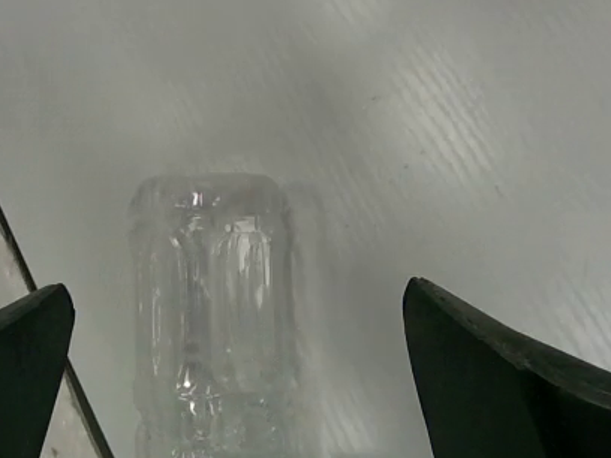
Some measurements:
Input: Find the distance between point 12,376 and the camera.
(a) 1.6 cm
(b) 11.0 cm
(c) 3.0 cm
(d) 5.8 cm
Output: b
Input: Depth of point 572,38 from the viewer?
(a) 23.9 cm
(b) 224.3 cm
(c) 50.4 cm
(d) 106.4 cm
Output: a
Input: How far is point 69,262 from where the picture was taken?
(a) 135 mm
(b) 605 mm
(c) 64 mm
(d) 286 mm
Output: d
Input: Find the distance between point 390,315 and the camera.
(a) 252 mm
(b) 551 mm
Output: a
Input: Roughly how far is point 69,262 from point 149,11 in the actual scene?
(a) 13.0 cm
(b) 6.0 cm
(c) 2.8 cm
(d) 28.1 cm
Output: a
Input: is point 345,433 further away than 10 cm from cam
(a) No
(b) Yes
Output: b
